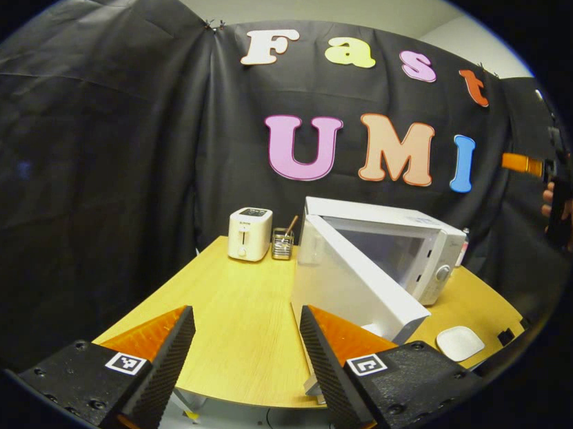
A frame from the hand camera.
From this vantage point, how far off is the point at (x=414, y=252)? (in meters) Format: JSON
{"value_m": 0.476}
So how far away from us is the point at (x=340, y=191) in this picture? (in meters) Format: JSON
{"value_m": 0.870}
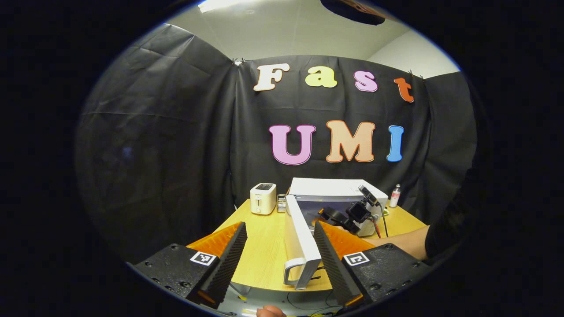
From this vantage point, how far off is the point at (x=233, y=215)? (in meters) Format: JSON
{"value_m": 0.676}
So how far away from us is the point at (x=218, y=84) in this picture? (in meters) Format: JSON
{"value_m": 0.768}
